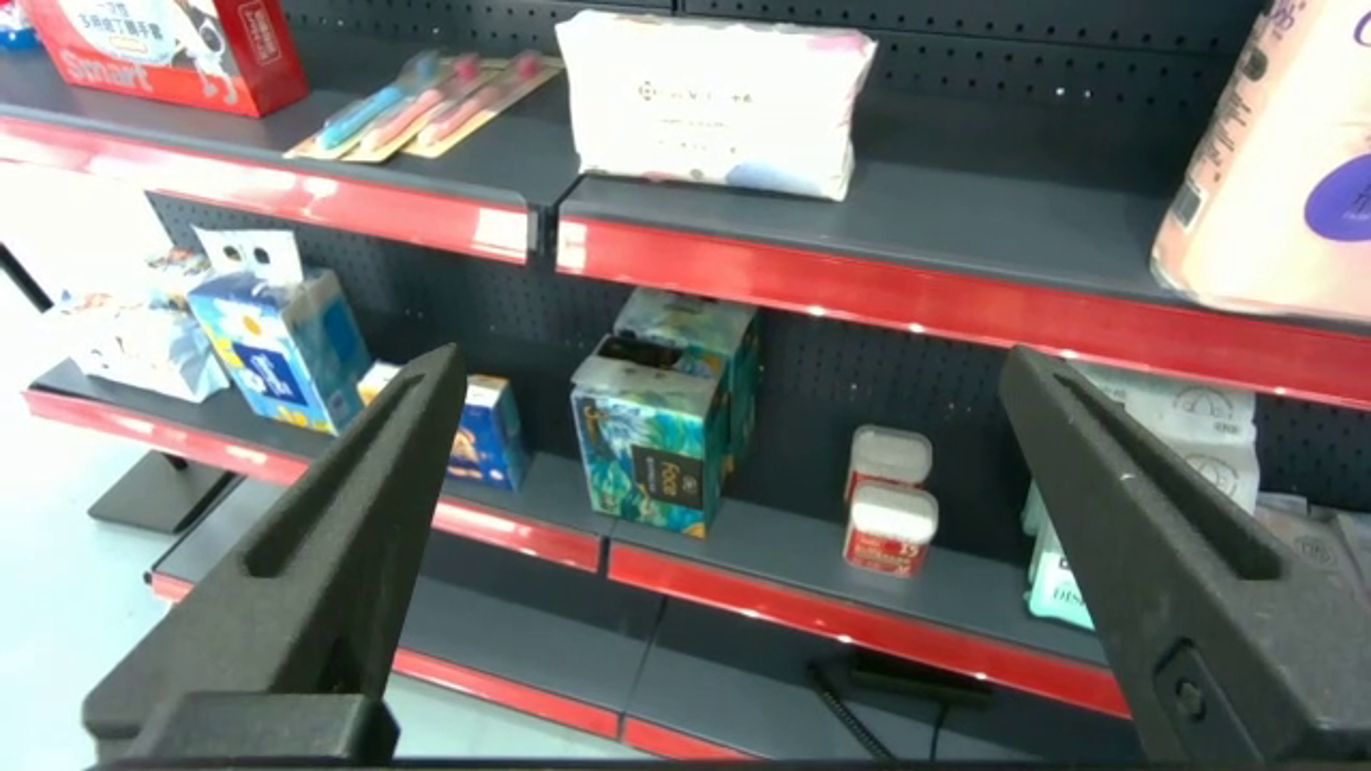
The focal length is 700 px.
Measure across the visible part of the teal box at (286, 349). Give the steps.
Real size ≈ 15.9 cm
Edge pixels: (232, 377), (351, 317)
Apparent size = √((351 - 232)² + (377 - 317)²) = 133 px
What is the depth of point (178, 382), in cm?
85.8
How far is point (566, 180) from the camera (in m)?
0.51
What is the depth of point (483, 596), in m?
1.05
